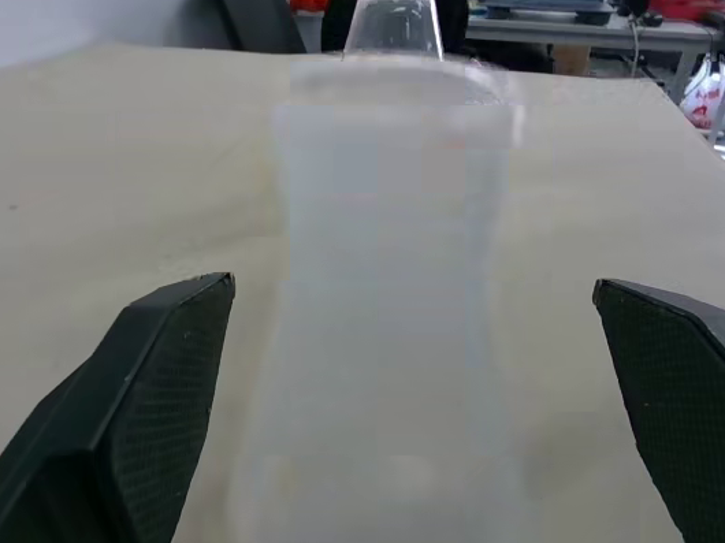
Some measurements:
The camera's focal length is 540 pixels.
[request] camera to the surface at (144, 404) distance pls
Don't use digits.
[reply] Six centimetres.
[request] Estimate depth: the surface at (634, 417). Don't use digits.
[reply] Nine centimetres.
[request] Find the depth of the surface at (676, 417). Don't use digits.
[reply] Eight centimetres.
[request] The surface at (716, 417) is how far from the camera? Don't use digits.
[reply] Seven centimetres.
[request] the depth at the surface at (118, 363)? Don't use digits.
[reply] Six centimetres.
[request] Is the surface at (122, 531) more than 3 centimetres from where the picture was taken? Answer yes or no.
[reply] Yes.
